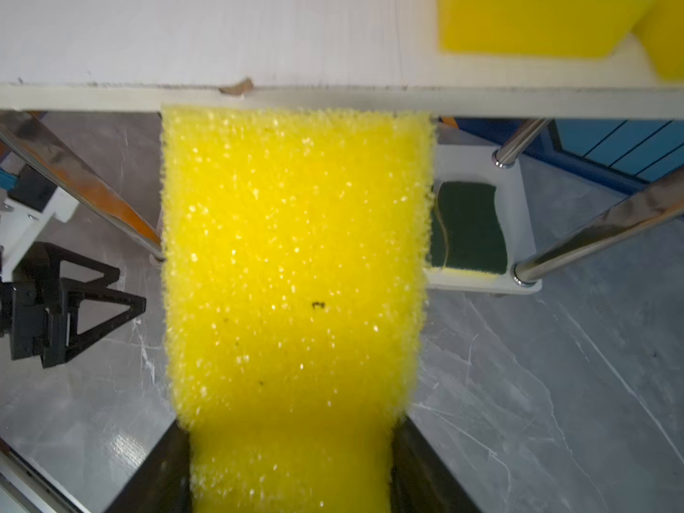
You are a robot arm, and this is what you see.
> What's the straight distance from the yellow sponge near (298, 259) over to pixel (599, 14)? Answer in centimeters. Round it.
15 cm
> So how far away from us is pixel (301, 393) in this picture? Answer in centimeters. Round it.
9 cm
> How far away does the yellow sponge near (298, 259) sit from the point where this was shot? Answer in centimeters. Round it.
8 cm
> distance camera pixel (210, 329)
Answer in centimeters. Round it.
8 cm
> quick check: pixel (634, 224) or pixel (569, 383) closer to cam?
pixel (634, 224)
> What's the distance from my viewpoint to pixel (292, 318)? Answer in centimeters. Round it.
9 cm
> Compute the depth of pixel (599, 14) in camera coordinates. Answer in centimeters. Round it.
14 cm
